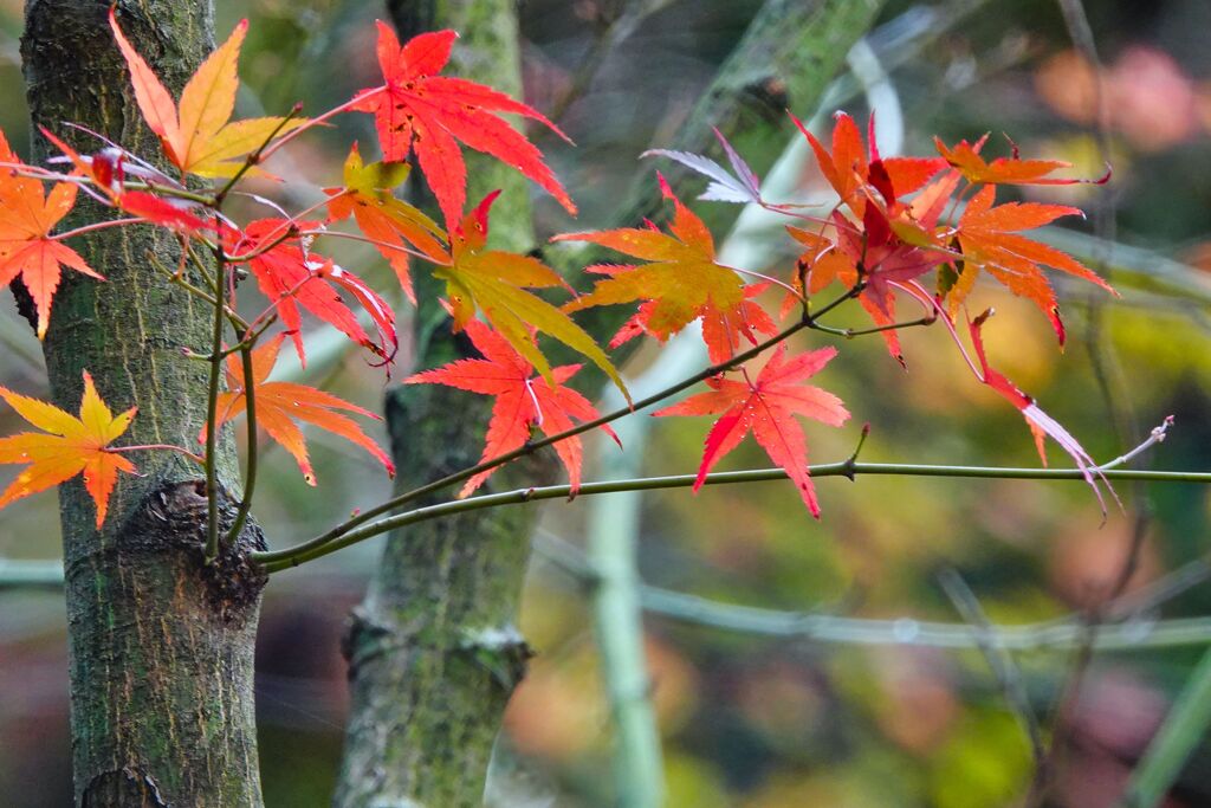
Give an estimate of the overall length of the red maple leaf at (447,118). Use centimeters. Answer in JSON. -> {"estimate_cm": 7.4}
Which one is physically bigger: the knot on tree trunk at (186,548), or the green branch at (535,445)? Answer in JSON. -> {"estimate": "green branch"}
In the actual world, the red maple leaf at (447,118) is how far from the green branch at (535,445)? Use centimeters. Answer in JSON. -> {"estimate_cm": 10.4}
